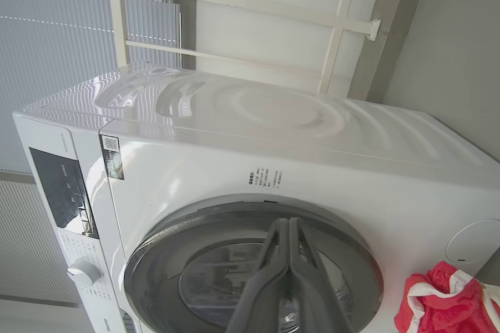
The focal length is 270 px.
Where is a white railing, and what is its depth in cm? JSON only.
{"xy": [336, 22], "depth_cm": 111.7}
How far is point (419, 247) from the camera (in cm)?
45.5
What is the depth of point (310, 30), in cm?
114.7
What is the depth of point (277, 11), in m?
1.100
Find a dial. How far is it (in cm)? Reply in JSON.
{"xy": [84, 272], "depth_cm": 51.1}
